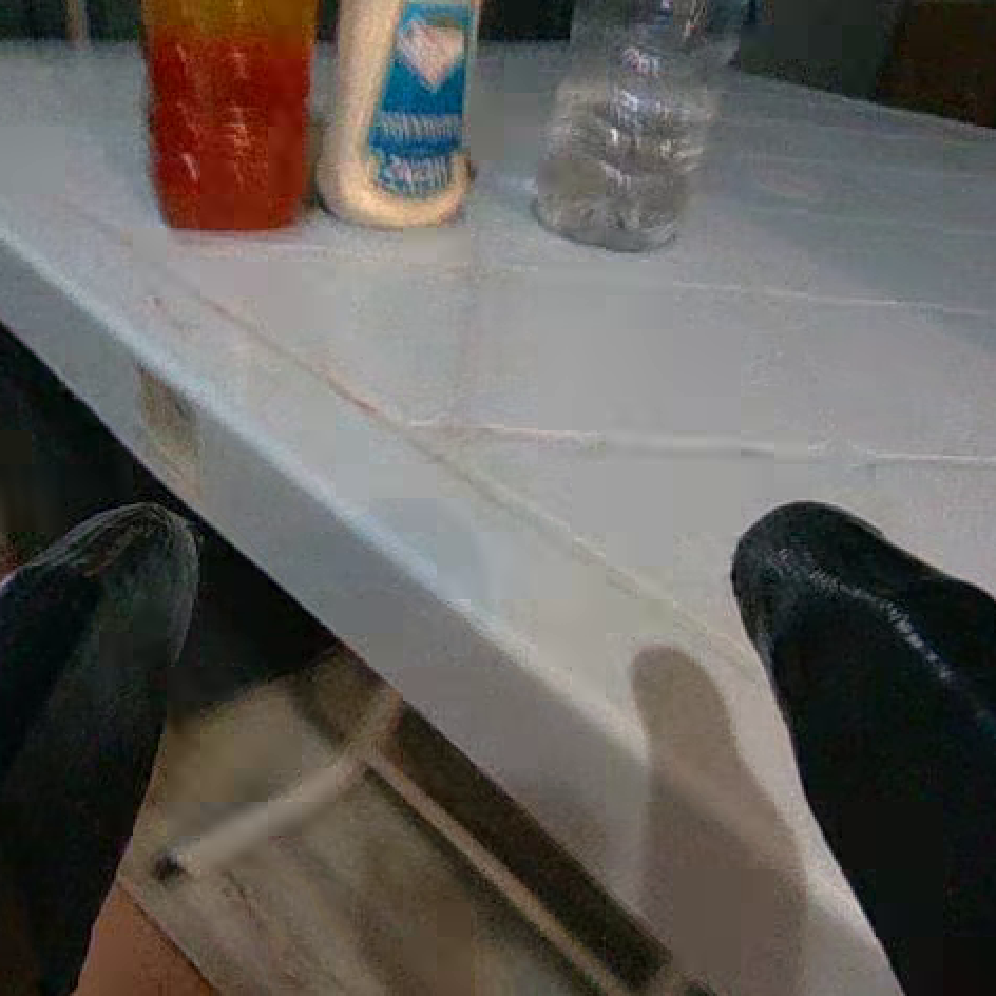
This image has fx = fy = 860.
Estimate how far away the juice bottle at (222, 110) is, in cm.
28.5
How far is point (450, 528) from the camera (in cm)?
18.9
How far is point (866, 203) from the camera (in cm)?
44.4
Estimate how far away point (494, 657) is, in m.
0.168
